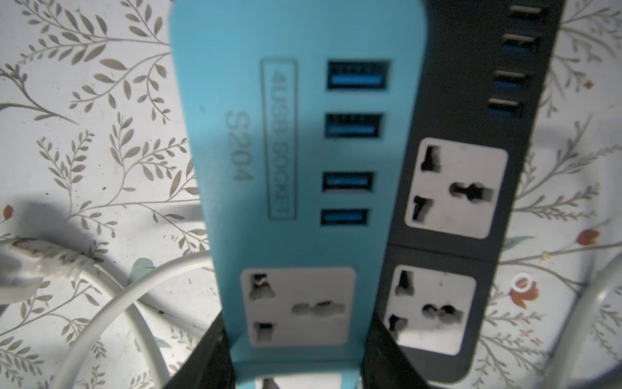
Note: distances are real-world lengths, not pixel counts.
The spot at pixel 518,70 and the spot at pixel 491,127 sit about 1.9 cm from each other.
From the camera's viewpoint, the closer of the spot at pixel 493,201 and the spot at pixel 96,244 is the spot at pixel 493,201.
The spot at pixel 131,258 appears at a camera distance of 12.9 cm.
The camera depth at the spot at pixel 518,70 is 7.4 cm.
